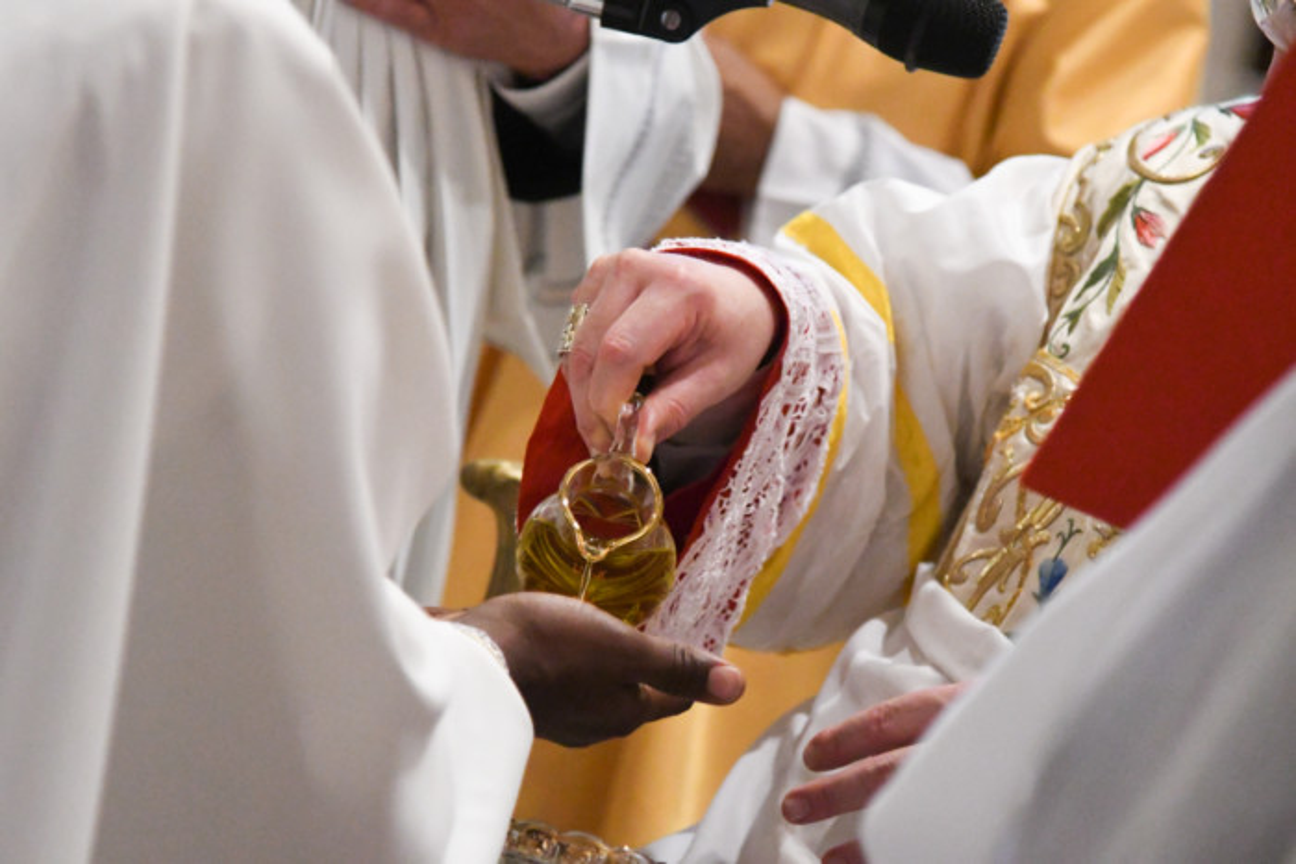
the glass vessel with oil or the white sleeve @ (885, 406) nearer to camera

The glass vessel with oil

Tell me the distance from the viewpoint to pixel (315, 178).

35.2 inches

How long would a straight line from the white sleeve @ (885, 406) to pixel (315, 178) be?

21.1 inches

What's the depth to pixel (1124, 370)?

36.1 inches

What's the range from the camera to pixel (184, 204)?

35.0 inches

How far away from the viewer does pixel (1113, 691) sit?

34.2 inches

